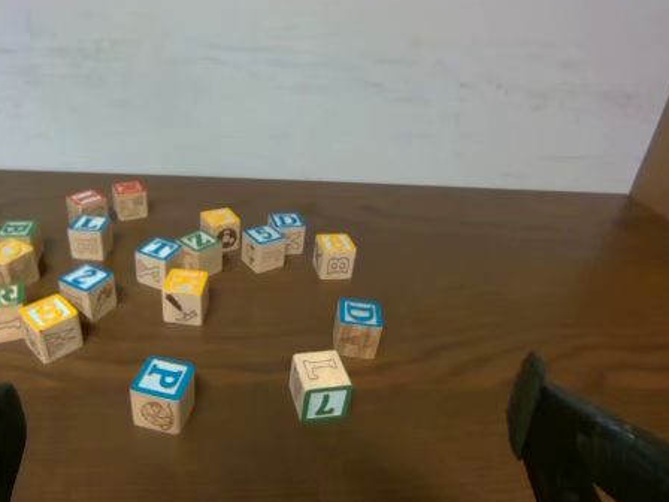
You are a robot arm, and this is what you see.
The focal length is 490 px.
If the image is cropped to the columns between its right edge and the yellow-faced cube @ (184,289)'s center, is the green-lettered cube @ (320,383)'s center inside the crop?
yes
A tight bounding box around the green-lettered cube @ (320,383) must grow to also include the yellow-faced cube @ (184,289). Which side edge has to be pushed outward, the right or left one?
left
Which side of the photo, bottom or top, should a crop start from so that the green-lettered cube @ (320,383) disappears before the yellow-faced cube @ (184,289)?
bottom
